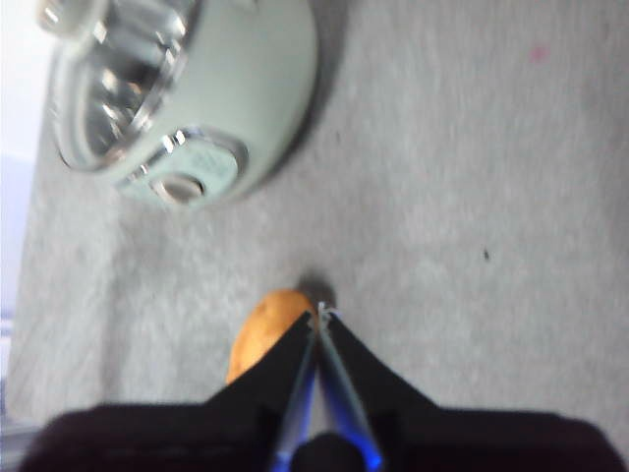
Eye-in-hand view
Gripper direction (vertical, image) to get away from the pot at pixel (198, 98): down.
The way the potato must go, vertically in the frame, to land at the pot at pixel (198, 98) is up.
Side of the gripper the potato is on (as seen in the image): left
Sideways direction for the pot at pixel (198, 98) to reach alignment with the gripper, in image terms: right.
